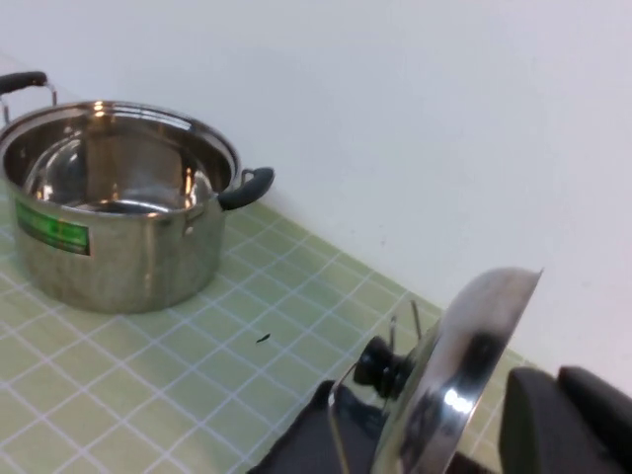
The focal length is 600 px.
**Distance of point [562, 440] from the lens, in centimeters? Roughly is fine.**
Around 9 cm.

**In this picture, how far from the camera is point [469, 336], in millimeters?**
The depth is 318 mm.

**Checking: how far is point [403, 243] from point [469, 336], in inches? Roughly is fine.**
That's roughly 15 in.

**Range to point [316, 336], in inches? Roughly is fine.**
24 in.

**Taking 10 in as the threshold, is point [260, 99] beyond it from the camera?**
Yep.

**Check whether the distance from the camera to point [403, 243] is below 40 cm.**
Nope.

